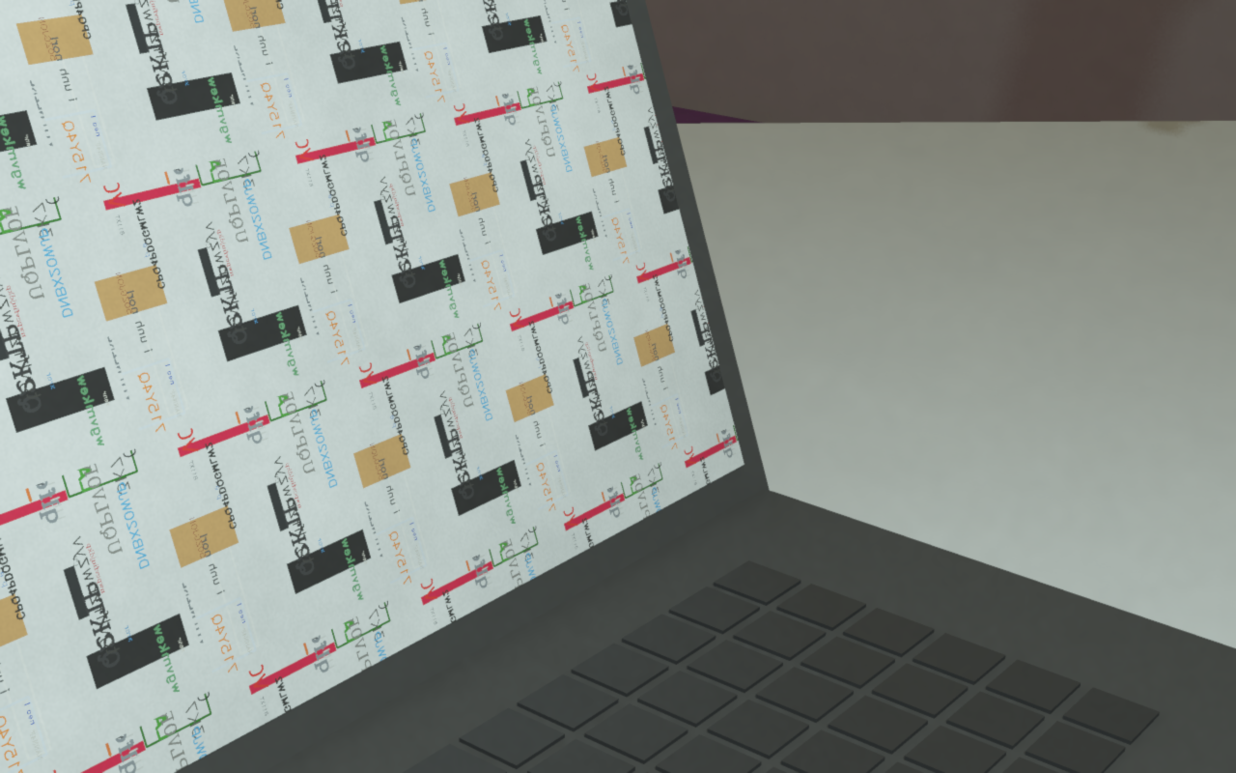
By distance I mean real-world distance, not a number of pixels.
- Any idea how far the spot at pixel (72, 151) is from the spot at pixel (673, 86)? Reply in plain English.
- ~3.55 m
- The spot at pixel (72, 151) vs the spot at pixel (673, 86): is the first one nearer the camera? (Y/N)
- Y
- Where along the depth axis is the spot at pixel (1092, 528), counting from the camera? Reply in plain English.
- Depth: 0.53 m.
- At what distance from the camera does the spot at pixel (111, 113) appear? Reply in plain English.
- 0.37 m, roughly.
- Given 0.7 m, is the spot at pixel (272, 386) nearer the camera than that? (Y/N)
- Y
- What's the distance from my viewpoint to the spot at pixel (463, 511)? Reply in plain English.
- Around 0.43 m.
